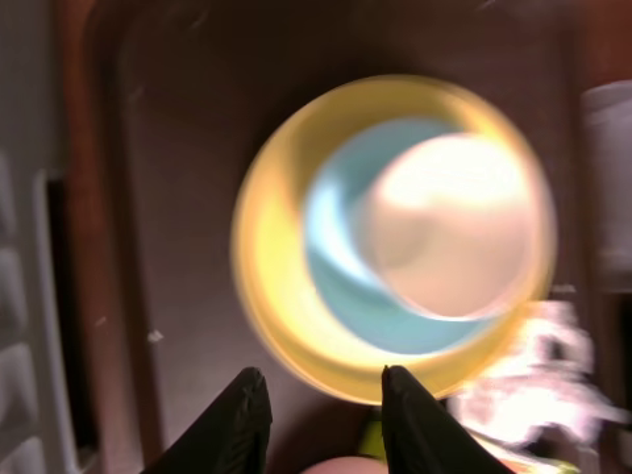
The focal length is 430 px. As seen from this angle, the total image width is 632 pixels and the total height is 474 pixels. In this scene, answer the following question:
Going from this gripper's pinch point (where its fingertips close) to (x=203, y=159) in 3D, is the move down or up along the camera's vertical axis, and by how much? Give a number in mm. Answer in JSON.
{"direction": "up", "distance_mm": 77}

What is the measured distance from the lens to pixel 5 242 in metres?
0.17

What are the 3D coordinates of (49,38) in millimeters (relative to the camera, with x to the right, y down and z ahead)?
(-138, -103, 221)

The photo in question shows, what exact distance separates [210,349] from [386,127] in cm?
15.9

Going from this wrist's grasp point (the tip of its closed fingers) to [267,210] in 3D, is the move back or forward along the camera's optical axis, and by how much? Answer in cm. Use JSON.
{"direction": "forward", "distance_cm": 13.7}

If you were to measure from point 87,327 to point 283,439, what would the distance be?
0.13m

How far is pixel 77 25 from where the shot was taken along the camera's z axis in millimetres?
228

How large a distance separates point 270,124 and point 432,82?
0.10 m

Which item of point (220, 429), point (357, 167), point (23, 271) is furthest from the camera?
point (357, 167)

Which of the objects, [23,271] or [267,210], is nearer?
[23,271]

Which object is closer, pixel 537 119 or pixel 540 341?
pixel 540 341

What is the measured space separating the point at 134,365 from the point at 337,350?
113 mm

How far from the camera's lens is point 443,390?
0.25 m

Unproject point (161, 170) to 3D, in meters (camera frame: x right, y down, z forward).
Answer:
(-0.085, -0.037, 0.236)

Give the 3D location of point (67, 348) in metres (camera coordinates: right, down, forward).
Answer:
(-0.134, 0.060, 0.230)

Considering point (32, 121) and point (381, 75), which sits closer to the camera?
point (32, 121)

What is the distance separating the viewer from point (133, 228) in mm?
234

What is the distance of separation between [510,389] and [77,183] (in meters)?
0.27

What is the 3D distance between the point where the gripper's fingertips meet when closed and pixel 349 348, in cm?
16.0

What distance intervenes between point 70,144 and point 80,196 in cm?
2.9

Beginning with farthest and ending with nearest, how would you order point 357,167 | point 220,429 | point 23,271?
1. point 357,167
2. point 23,271
3. point 220,429

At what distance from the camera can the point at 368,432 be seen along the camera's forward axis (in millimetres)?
256

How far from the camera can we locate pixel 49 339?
0.19 meters

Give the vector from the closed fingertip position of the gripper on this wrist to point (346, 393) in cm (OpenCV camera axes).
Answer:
(1.7, 5.2, 14.0)

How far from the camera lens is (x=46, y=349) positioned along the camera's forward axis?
0.19 meters

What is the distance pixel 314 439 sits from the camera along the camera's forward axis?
0.826 feet

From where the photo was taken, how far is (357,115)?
0.24 meters
